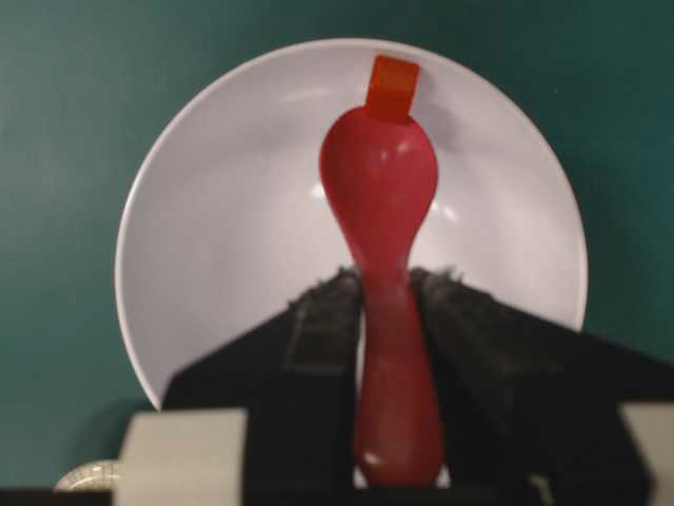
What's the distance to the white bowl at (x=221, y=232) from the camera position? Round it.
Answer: About 27 cm.
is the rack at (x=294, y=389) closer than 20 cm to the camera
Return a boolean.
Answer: Can't see any rack.
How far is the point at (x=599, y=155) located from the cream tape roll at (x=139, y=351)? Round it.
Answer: Not in the image.
